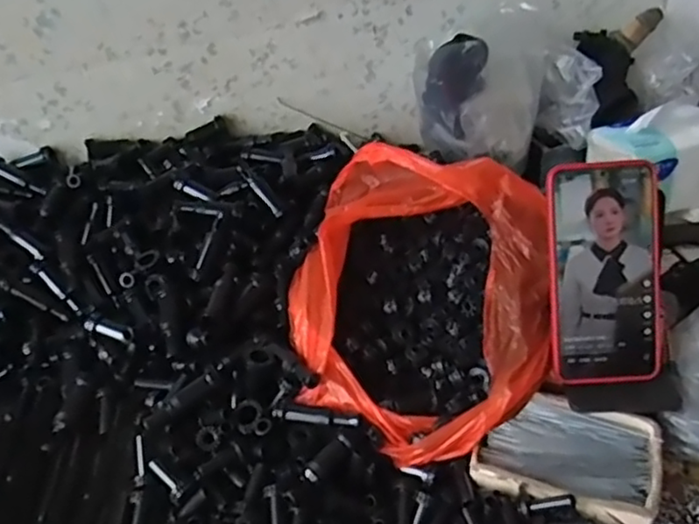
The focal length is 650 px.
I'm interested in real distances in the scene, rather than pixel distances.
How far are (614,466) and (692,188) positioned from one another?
347 mm

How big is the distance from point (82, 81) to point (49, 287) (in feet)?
0.72

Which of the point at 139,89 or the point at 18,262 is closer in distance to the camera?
the point at 18,262

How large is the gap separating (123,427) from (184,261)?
0.15m

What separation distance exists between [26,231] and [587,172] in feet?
1.69

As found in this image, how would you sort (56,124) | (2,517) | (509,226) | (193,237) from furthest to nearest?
(56,124) → (193,237) → (509,226) → (2,517)

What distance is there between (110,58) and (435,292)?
408mm

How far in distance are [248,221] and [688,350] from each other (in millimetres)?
397

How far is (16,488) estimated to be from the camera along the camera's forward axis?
470mm

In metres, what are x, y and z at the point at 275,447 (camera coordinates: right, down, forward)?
(-0.055, 0.137, 0.484)

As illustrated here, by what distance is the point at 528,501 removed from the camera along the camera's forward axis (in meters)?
0.46

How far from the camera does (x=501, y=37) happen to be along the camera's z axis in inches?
27.60

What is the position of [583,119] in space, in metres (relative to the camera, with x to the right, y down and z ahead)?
(0.254, -0.155, 0.709)

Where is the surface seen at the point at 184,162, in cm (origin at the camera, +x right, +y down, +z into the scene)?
(-17.5, -10.6, 69.4)

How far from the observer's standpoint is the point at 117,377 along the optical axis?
21.40 inches

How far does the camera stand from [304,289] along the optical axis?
21.95 inches

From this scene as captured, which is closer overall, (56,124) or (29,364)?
(29,364)

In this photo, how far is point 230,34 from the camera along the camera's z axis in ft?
2.27

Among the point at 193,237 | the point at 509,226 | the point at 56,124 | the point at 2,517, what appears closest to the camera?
the point at 2,517

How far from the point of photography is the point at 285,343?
1.795 feet

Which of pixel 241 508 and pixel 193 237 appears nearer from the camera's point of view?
pixel 241 508

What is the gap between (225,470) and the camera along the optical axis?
48.6cm

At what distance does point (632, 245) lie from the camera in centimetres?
47.8
